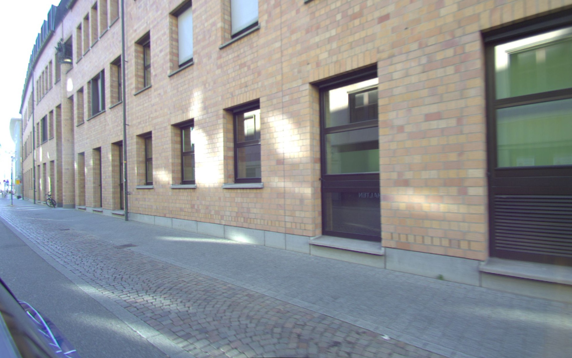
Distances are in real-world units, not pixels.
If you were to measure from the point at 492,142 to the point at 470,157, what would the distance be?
460 millimetres

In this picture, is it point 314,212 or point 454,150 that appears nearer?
point 454,150

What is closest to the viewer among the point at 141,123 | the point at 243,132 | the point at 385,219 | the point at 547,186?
the point at 547,186

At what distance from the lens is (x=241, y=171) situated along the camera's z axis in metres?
8.58

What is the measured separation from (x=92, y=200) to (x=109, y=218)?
292cm

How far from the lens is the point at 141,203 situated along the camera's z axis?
38.7 feet

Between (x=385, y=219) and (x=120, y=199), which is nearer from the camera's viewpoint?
(x=385, y=219)

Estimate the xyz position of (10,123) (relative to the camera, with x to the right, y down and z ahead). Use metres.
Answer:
(-49.41, -9.69, 54.27)

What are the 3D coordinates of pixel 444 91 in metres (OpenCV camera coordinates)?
(2.42, -1.24, 4.41)

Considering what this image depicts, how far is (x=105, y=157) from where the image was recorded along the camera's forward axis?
14.8 metres

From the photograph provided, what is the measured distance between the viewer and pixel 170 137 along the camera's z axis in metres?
10.2

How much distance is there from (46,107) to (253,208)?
84.2ft

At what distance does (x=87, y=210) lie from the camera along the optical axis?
16.8m

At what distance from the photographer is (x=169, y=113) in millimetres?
10162

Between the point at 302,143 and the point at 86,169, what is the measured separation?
15.7m

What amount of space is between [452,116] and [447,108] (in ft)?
0.46

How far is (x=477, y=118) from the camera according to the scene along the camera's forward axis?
412 cm

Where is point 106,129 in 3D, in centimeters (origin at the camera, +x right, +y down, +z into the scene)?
(-857, -229, 1457)

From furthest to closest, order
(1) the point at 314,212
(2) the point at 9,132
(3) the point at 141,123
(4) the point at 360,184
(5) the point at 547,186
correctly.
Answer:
1. (2) the point at 9,132
2. (3) the point at 141,123
3. (1) the point at 314,212
4. (4) the point at 360,184
5. (5) the point at 547,186

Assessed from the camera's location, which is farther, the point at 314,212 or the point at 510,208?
the point at 314,212

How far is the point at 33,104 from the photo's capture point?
30691 millimetres

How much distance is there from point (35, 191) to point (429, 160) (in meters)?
34.7

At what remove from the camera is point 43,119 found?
25246 mm
